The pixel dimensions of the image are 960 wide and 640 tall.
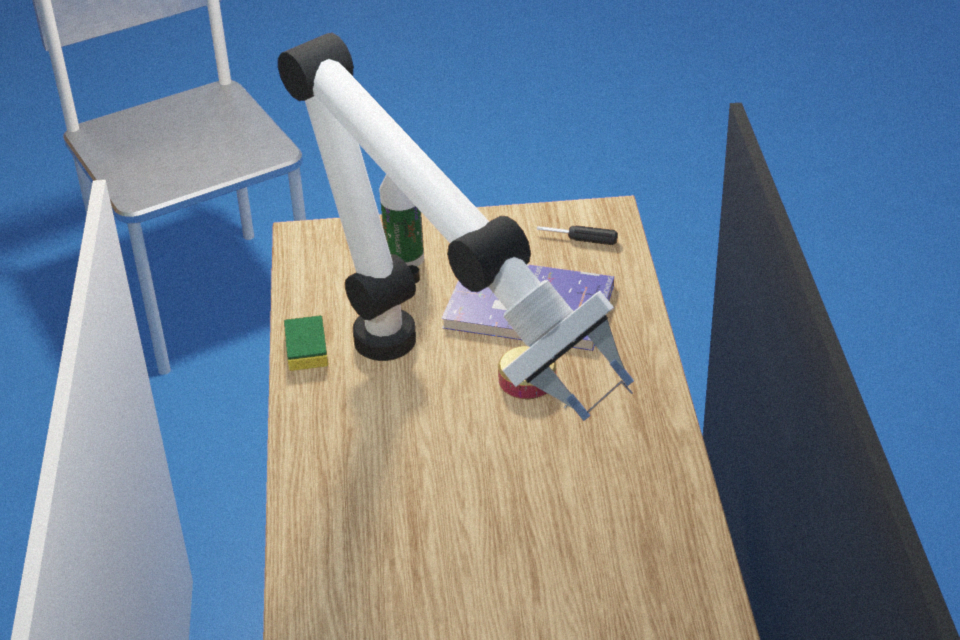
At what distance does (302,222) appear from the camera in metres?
2.637

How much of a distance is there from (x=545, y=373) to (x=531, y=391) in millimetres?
290

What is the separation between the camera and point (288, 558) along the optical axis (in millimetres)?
2062

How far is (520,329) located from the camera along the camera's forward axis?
1.964 metres

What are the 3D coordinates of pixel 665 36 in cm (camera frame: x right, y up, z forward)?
(56.4, 86.2, 482.2)

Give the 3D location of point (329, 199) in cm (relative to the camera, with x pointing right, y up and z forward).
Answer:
(-40.0, 32.0, 420.9)

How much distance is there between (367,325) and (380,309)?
0.065 meters

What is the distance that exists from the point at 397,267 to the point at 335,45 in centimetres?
33.9

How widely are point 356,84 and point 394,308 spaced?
359mm

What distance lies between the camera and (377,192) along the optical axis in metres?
4.228

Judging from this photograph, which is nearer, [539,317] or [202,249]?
[539,317]

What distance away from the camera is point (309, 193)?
4.234 metres

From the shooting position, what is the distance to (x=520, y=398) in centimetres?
228.0

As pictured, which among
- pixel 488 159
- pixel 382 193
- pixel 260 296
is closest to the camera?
pixel 382 193

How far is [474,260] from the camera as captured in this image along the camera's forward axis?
6.389 feet

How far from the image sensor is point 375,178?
4279 mm

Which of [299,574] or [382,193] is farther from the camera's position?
[382,193]
